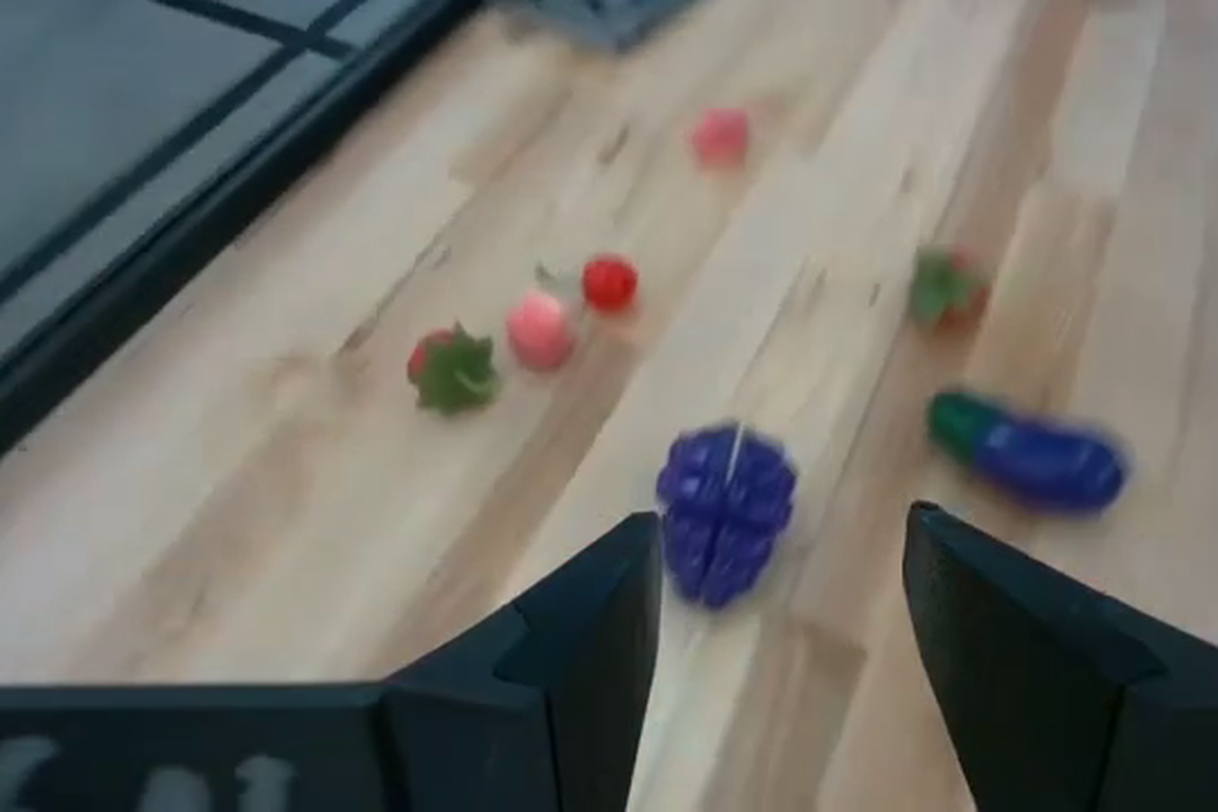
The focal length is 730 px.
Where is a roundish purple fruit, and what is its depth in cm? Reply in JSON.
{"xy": [727, 477], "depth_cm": 24.7}
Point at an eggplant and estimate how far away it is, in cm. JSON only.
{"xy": [1052, 461], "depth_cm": 26.4}
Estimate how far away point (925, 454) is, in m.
0.30
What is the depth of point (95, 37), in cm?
193.5
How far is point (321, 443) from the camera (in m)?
0.31
